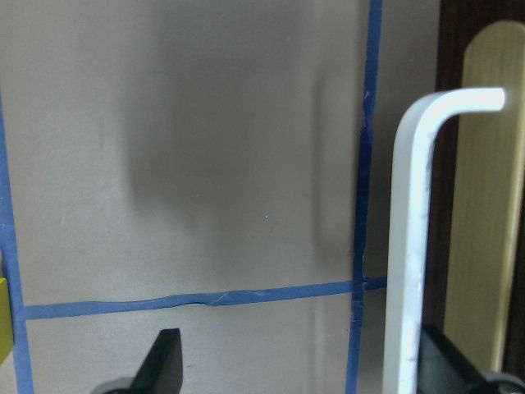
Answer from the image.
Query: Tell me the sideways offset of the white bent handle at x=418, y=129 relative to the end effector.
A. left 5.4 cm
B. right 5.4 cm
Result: B
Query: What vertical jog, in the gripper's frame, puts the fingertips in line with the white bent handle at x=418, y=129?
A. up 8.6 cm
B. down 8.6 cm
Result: A
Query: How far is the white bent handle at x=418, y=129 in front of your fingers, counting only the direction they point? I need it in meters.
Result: 0.013 m
